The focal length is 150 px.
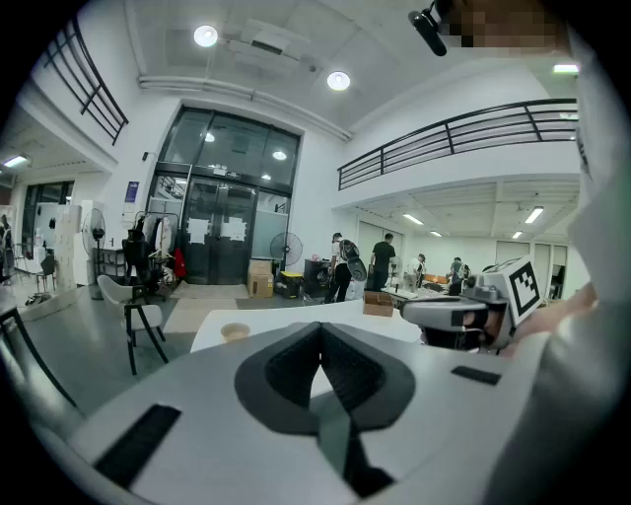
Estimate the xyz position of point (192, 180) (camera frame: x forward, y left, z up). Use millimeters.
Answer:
(2693, 2953, 1678)

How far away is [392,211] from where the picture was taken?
4.453m

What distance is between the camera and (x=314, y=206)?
4110 mm

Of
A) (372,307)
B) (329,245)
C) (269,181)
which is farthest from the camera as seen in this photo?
(329,245)

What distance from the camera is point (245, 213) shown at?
345.5 centimetres

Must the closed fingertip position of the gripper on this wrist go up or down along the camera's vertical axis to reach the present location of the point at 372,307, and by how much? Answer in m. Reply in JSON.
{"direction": "down", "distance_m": 0.303}

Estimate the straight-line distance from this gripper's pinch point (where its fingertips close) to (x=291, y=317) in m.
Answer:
0.766

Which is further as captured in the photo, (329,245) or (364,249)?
(364,249)

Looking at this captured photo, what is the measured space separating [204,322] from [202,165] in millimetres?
4040

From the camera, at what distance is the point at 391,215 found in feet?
15.971

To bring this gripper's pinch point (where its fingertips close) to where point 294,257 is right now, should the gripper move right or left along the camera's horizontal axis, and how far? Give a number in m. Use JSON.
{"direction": "left", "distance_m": 0.611}

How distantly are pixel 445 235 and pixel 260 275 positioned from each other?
729.8cm

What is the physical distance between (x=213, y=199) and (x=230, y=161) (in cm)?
111.9

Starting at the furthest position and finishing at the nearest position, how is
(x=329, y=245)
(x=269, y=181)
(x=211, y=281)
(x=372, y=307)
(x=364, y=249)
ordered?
(x=364, y=249)
(x=329, y=245)
(x=269, y=181)
(x=211, y=281)
(x=372, y=307)

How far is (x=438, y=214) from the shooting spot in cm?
360.5

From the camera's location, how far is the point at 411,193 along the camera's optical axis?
2555mm

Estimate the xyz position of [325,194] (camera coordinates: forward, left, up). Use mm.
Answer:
(4285, -226, 1720)

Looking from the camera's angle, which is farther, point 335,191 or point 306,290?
point 335,191

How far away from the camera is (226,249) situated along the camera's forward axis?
10.652ft

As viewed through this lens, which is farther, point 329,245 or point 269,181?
point 329,245

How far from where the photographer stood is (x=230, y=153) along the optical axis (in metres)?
3.116

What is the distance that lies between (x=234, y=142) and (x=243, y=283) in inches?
147.61

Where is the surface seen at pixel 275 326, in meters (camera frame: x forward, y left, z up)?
(0.667, 0.208, -0.366)

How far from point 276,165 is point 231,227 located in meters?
2.161

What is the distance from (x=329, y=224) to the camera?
439.9 centimetres

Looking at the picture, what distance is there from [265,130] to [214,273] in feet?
13.754

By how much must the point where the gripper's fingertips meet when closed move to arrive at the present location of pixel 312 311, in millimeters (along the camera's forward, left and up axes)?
(786, 47, -317)
